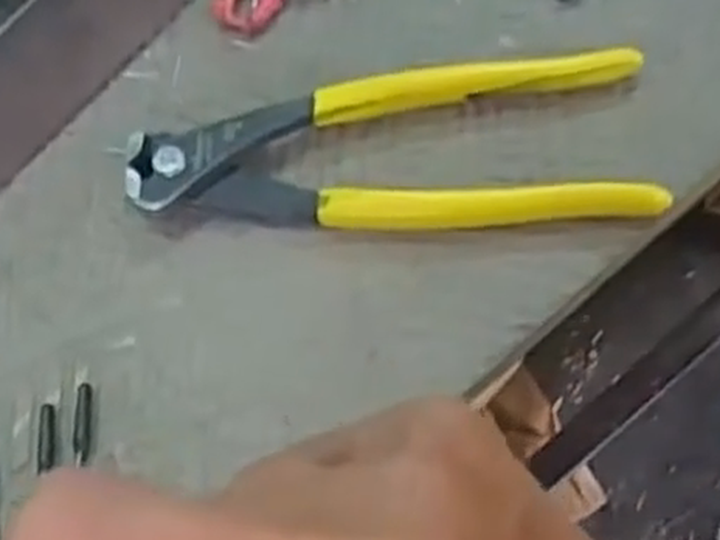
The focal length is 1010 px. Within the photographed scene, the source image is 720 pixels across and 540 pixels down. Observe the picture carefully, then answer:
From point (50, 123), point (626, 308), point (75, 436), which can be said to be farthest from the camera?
point (626, 308)

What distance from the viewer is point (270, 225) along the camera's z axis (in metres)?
0.319

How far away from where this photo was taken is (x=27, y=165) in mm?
337

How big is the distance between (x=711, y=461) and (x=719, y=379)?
0.301ft

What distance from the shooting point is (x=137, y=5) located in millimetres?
353

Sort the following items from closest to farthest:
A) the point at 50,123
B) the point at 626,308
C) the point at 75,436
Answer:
the point at 75,436 < the point at 50,123 < the point at 626,308

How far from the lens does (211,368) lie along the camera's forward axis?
0.304 metres

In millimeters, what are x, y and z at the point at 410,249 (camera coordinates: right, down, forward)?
(16, -6, 312)

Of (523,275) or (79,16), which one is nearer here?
(523,275)

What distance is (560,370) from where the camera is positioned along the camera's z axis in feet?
3.739

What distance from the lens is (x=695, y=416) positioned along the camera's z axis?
3.640ft

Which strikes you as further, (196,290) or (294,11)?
(294,11)

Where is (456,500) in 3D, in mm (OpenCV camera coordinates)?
(14, 32, 140)

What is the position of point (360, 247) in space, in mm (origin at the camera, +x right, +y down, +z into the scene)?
(0, -7, 314)

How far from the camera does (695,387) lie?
111.9 centimetres

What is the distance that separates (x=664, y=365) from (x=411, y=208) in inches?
28.95

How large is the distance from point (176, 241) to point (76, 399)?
0.191ft

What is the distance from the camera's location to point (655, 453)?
1.096 metres

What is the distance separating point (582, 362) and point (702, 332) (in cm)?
17.4

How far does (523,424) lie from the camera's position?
1056mm

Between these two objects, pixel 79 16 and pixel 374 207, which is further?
pixel 79 16

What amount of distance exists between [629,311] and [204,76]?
0.912 m

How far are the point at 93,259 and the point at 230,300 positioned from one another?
0.047m
